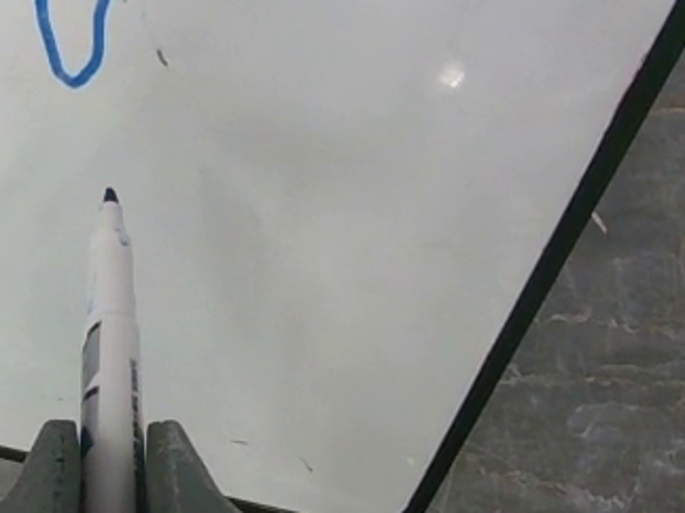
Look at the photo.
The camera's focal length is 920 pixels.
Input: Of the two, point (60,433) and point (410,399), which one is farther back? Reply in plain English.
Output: From the camera's viewpoint, the farther of point (60,433) and point (410,399) is point (410,399).
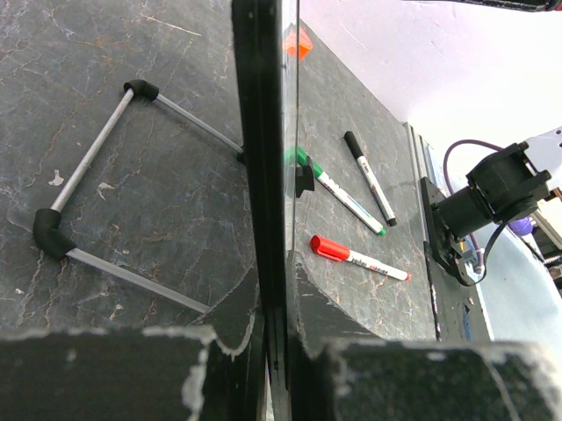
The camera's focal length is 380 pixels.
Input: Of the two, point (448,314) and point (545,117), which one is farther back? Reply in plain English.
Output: From the camera's viewpoint, the farther of point (448,314) and point (545,117) is point (545,117).
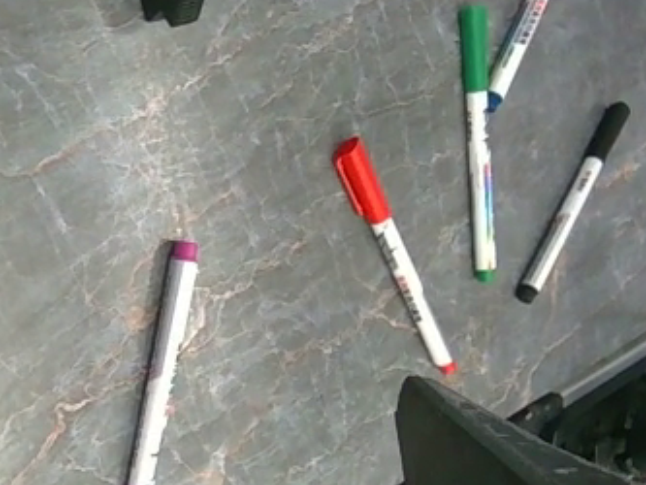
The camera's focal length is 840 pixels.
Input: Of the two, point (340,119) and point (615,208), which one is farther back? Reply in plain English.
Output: From the camera's viewpoint, the farther of point (340,119) and point (615,208) is point (615,208).
